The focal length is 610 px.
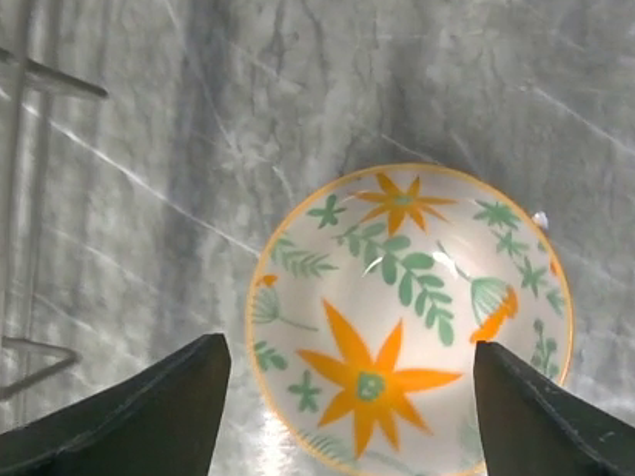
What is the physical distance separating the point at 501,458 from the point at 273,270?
0.13 metres

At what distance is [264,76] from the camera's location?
279 millimetres

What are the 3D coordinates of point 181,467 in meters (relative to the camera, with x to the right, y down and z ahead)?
(-0.026, 0.043, 0.114)

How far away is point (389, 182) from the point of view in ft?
0.73

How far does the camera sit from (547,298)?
21.7cm

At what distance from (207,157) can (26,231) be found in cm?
9.5

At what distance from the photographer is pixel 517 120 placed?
0.26 meters

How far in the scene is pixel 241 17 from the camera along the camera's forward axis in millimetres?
279

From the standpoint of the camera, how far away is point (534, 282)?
0.22 meters

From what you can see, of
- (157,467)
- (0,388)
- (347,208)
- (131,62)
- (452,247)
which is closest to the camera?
(157,467)

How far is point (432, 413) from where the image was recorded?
251mm

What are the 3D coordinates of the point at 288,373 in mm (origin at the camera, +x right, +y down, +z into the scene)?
(-11, 54, 239)

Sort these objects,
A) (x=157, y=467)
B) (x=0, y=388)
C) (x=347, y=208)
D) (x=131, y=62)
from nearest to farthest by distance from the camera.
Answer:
(x=157, y=467)
(x=347, y=208)
(x=131, y=62)
(x=0, y=388)

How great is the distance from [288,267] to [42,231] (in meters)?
0.14

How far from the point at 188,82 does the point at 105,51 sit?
0.135 ft

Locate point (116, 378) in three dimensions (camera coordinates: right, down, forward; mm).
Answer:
(-97, 68, 298)

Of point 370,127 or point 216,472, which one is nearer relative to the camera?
point 370,127

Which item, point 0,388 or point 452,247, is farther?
point 0,388

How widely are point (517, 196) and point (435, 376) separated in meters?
0.09

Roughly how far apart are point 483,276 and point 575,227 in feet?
0.16

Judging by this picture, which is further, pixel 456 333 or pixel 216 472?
pixel 216 472

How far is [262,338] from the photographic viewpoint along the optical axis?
0.760 ft

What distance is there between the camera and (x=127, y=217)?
292 mm
